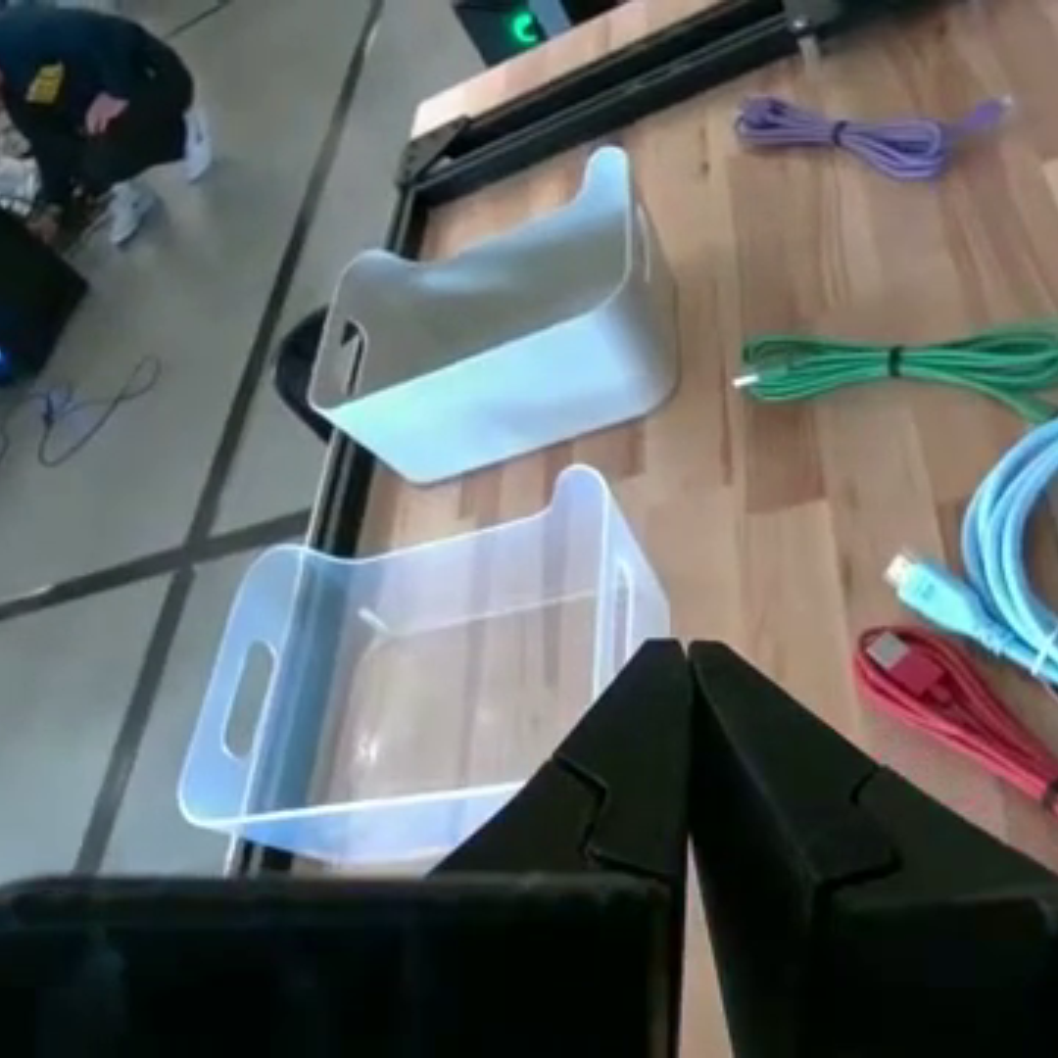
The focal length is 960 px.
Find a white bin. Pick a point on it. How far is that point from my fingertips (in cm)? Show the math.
Where the fingertips would meet: pixel (694, 703), depth ≈ 11.0 cm
White bin: pixel (439, 648), depth ≈ 48.8 cm
Forward = object depth - fingertip depth = 48.8 - 11.0 = 37.8 cm
Right of the fingertips ≈ -9.5 cm
Down from the fingertips ≈ 3.7 cm
Total distance = √(forward² + right² + down²) = √(37.8² + (-9.5)² + 3.7²) = 39.2 cm
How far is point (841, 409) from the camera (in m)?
0.458
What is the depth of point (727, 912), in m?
0.087
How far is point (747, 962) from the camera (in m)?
0.080
